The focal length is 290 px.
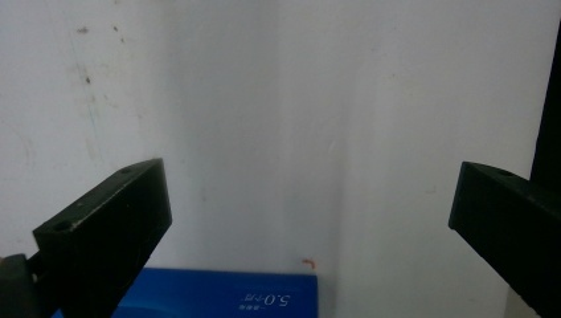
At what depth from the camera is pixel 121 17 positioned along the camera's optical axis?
0.604 ft

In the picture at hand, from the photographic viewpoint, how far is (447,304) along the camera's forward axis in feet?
0.720

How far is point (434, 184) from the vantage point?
194 millimetres

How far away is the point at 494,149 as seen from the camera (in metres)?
0.183

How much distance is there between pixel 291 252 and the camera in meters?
0.221

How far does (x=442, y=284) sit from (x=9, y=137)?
0.347 metres

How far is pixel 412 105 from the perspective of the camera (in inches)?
7.12

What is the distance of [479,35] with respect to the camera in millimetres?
166

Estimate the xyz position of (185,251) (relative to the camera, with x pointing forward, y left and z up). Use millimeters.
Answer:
(231, 76, -74)

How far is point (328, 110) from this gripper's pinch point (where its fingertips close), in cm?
8.6

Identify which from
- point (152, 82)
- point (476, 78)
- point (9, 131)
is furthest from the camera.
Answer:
point (9, 131)

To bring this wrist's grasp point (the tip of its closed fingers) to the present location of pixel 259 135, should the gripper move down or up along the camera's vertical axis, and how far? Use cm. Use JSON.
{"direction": "up", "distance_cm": 2.4}

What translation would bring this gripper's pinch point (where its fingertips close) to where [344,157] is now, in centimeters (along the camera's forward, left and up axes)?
(8.1, -3.4, 0.9)

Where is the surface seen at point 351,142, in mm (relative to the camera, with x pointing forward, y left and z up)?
(192, -47, 11)

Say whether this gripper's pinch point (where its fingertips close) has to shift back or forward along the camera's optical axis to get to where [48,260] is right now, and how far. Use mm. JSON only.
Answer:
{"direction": "back", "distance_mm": 54}

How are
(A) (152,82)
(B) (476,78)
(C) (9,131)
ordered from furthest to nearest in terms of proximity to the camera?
(C) (9,131), (A) (152,82), (B) (476,78)

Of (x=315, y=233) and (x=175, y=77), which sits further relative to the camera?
(x=315, y=233)

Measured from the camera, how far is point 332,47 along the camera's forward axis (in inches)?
6.92

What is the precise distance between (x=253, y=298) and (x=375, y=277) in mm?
94

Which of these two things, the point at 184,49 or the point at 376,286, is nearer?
the point at 184,49

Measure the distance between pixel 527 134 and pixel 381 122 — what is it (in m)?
0.090

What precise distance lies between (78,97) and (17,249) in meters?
0.158

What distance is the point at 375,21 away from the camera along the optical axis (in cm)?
16.9

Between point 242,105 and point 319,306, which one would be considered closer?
point 242,105

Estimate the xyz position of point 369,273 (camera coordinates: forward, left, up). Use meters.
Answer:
(0.219, -0.068, -0.087)

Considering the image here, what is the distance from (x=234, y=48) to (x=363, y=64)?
8.1 cm

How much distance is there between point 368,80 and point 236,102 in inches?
3.40
